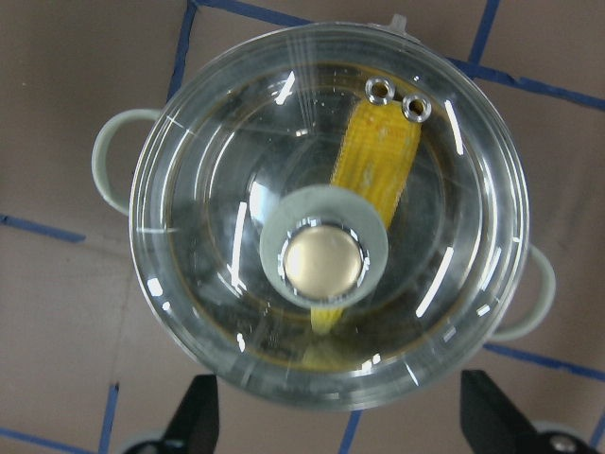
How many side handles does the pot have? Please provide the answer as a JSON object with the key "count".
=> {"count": 2}
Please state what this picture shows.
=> The picture shows an overhead view of a pot covered by a transparent lid, with a yellow object visible inside.
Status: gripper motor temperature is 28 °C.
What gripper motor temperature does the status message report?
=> 28 °C
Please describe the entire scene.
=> A round pot with pale handles and a clear lid with a pale round knob stands on a brownish surface marked with dark blue lines. A yellow, textured object with two ring-like shapes at one end is visible through the lid. Dark, blurred gripper fingers appear at the bottom edge of the image.
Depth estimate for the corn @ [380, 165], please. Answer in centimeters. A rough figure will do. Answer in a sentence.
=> From the lens, the corn @ [380, 165] is about 30 cm away.
